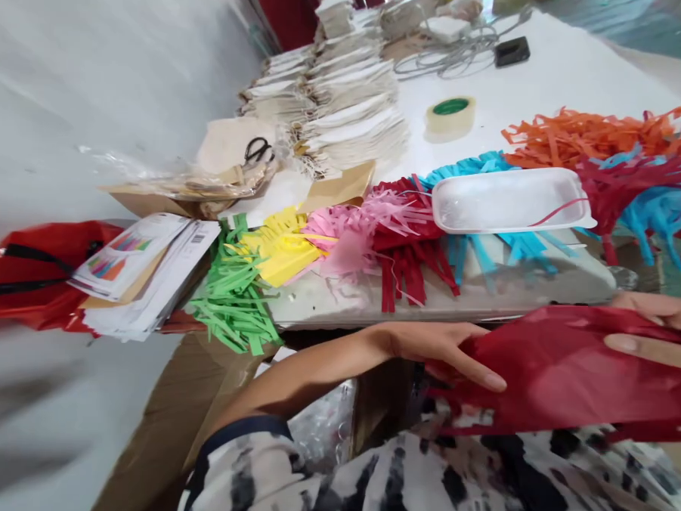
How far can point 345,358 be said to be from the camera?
28.2cm

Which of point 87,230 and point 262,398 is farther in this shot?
point 87,230

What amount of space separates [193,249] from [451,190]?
22.63 inches

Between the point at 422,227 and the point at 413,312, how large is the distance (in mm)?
186

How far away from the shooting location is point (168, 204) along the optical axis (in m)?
0.62

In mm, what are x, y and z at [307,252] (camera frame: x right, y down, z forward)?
(-61, -6, 462)

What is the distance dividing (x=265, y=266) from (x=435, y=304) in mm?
316

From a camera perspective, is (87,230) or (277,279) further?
(87,230)

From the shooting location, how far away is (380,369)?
18.84 inches

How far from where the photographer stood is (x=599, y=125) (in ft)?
1.20

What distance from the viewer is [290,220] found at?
22.64 inches

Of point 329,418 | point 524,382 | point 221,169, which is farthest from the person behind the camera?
point 221,169

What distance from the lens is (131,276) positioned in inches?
22.08

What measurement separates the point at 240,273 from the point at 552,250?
536 mm

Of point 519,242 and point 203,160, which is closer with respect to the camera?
point 519,242

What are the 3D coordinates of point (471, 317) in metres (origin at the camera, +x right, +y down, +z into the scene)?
(0.196, 0.123, 0.336)

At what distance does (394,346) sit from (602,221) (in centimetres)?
35.4

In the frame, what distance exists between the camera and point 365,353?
0.927 ft

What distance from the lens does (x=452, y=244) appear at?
39.4 centimetres

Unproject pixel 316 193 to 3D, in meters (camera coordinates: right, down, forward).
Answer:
(-0.057, -0.207, 0.618)

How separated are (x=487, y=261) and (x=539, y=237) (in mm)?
92

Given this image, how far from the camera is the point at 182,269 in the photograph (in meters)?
0.56

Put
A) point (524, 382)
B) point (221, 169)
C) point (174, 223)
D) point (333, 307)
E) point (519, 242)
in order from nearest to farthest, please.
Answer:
point (524, 382), point (519, 242), point (333, 307), point (174, 223), point (221, 169)
